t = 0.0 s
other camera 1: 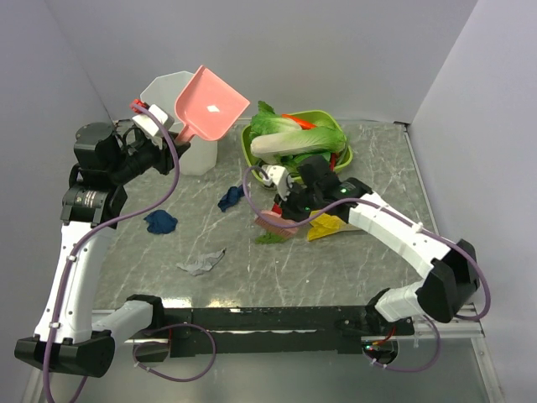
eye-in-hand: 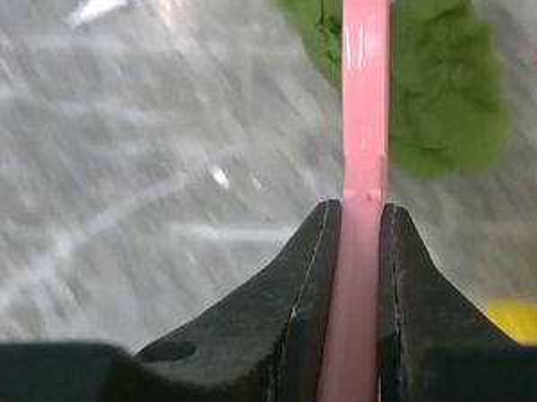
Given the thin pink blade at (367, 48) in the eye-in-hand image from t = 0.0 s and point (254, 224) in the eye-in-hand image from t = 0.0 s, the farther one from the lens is point (254, 224) in the eye-in-hand image from t = 0.0 s.
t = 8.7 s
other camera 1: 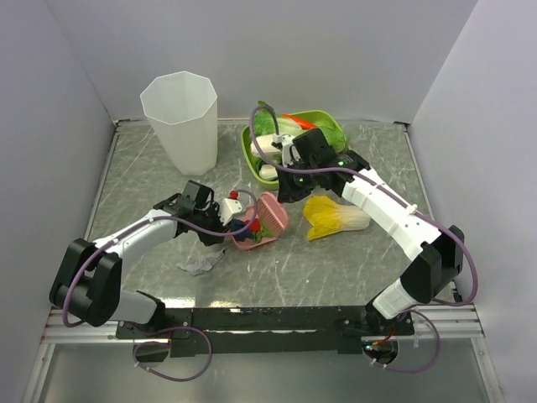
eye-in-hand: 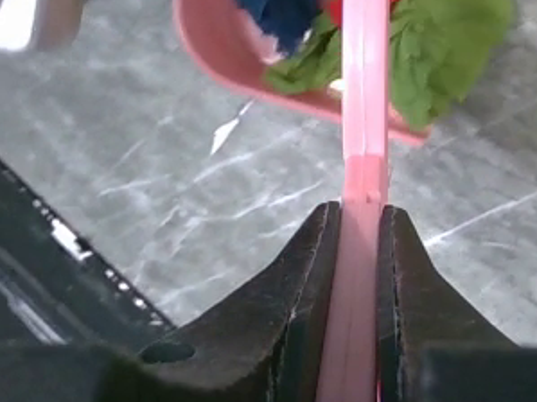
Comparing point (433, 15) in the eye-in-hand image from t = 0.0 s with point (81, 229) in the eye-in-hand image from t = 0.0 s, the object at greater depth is point (81, 229) in the eye-in-hand image from t = 0.0 s.
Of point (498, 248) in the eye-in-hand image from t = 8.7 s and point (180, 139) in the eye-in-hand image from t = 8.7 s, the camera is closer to point (498, 248) in the eye-in-hand image from t = 8.7 s.
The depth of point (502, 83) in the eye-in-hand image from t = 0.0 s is 28 cm.
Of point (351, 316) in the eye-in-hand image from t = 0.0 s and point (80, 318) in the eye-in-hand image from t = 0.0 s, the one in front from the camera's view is point (351, 316) in the eye-in-hand image from t = 0.0 s.
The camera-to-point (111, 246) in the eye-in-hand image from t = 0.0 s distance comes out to 33 cm.
